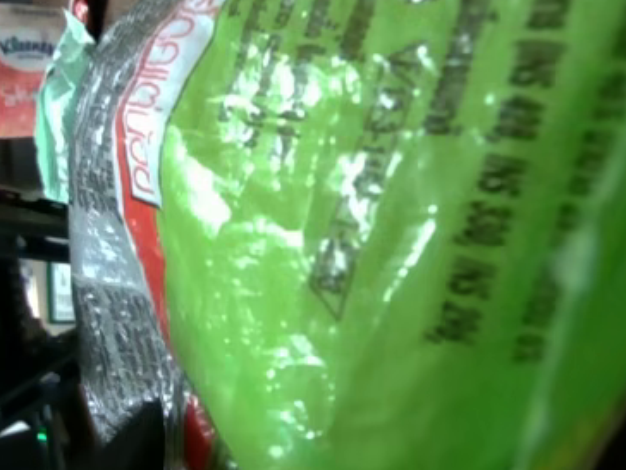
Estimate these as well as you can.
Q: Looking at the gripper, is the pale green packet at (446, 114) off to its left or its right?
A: right
